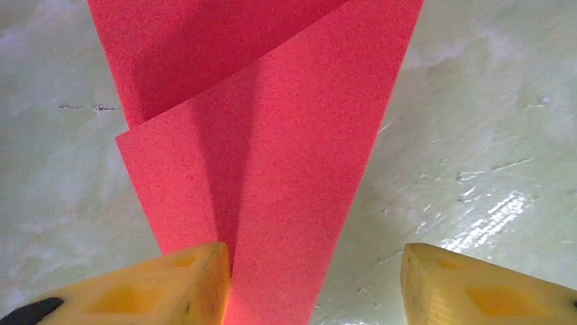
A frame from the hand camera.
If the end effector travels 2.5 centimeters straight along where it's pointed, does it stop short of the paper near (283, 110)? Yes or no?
yes
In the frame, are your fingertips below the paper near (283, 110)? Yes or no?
Yes.
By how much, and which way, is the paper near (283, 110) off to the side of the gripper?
It comes to 10 millimeters to the left.
